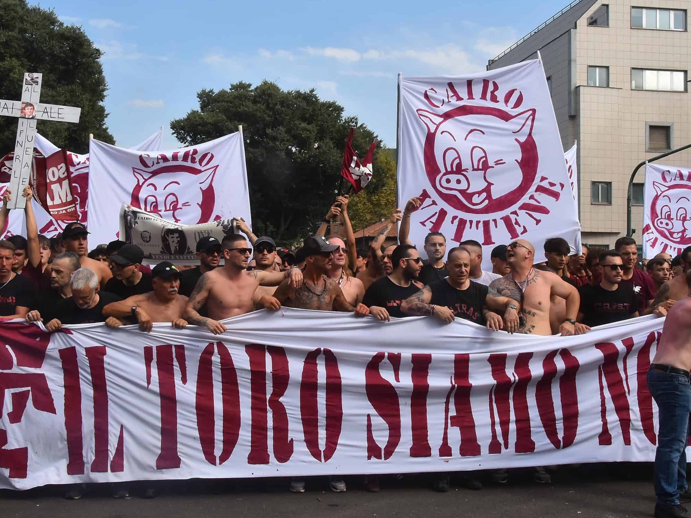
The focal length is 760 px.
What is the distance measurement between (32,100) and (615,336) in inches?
226

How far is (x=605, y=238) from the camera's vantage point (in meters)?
37.1

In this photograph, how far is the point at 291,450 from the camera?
540 centimetres

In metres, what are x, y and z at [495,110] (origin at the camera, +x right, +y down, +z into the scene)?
(1.38, -1.38, 7.06)

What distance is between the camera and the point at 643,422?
18.6 ft

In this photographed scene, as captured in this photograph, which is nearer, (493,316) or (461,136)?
(493,316)

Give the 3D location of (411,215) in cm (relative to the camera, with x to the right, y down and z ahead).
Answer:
(59, -40, 688)

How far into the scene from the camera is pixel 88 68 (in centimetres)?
2588

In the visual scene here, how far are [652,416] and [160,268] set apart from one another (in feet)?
12.5

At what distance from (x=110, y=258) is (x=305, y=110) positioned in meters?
26.5

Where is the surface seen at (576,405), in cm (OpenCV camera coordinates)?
(171, 109, 563)

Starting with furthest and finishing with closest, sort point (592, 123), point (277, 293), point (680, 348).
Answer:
point (592, 123), point (277, 293), point (680, 348)

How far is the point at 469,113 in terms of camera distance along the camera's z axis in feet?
23.2

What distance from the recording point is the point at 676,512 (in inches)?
184

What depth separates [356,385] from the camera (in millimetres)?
5534

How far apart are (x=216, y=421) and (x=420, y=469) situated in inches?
58.5

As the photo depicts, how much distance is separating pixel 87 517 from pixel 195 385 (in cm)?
113

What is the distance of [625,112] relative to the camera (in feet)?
122

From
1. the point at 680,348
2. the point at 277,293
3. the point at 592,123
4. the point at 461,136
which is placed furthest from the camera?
the point at 592,123

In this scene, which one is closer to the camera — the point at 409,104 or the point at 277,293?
the point at 277,293

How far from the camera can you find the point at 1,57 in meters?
23.8

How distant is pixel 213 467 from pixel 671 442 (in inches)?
120

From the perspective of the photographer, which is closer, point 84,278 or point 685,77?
point 84,278
